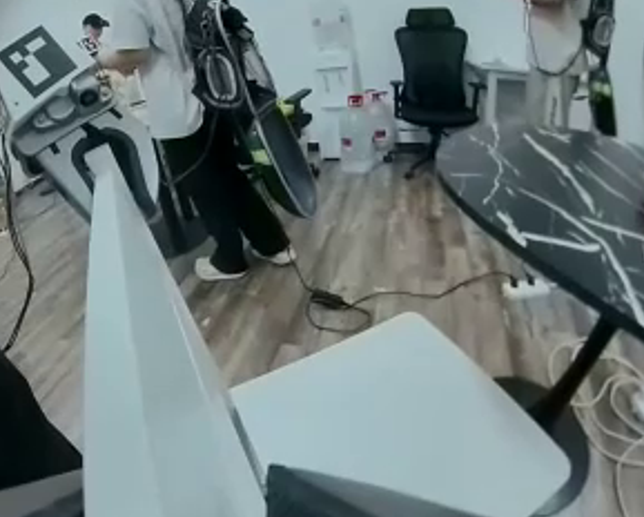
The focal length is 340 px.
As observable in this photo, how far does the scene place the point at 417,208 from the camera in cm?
210.2

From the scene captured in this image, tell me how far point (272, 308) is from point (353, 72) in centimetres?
210.9

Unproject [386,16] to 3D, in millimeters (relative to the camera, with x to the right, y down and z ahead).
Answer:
(596, -1831, 2490)

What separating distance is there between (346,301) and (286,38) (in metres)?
2.32

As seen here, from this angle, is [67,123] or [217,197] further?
[217,197]

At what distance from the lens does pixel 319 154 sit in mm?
2957

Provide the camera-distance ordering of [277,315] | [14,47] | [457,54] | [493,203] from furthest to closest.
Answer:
[457,54], [277,315], [493,203], [14,47]

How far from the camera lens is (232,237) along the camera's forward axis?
1.49m

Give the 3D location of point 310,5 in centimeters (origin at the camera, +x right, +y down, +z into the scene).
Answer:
(4.1, -195.3, 244.5)

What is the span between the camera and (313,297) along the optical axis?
4.674ft

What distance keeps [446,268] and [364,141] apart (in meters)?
1.36

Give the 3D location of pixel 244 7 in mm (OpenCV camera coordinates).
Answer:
(-495, -2120, 2547)

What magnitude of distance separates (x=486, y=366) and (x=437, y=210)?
1137 mm

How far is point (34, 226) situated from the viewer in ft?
8.01

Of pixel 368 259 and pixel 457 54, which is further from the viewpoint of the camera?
pixel 457 54

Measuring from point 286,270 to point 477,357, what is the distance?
87.2cm

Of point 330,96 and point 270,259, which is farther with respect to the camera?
point 330,96

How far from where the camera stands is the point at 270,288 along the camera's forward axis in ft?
4.88

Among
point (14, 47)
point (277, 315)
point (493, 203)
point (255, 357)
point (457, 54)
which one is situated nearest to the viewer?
point (14, 47)

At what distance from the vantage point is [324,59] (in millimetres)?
2569

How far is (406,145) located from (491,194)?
2.68m

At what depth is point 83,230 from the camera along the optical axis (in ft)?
7.23

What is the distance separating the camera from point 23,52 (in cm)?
18.9
